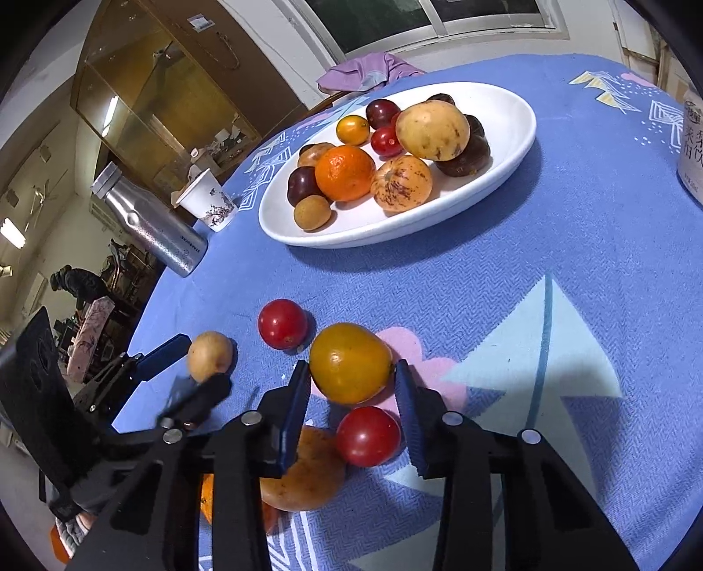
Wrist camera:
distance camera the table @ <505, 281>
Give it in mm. 124 mm
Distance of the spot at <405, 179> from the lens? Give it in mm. 144 mm
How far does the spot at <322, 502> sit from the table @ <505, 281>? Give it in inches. 5.4 in
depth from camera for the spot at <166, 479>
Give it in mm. 45 mm
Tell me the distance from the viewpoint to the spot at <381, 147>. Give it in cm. 21.2 cm
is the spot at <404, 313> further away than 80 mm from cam Yes
